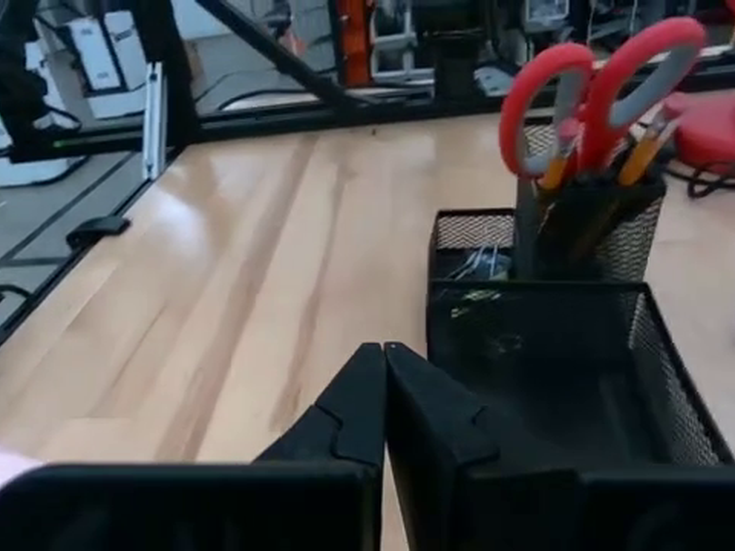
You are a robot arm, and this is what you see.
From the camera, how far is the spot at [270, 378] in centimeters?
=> about 28.8 cm
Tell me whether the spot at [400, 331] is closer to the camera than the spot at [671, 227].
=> yep
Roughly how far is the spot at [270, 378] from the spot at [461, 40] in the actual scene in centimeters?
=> about 47.3 cm
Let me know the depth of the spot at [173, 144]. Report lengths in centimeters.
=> about 63.5 cm
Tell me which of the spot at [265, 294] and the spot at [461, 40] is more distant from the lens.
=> the spot at [461, 40]
